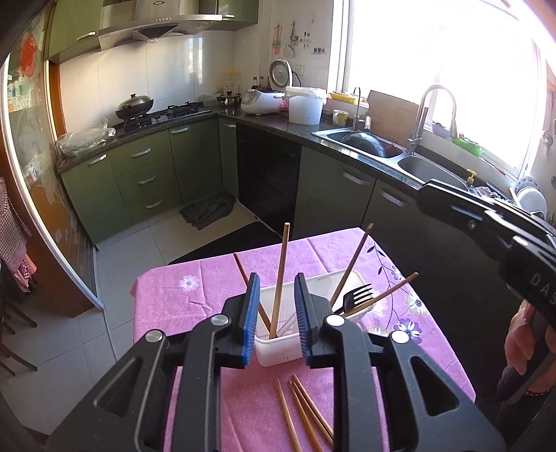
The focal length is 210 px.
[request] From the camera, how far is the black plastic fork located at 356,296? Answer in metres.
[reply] Approximately 0.24 m.
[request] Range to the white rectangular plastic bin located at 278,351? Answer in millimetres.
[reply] Approximately 228 mm.
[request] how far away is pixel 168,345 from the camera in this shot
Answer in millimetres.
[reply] Approximately 64 mm.
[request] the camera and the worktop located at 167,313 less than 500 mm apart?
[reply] Yep.
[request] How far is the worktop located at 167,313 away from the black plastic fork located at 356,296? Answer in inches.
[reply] Approximately 13 in.
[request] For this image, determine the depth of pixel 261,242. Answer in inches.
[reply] Approximately 60 in.
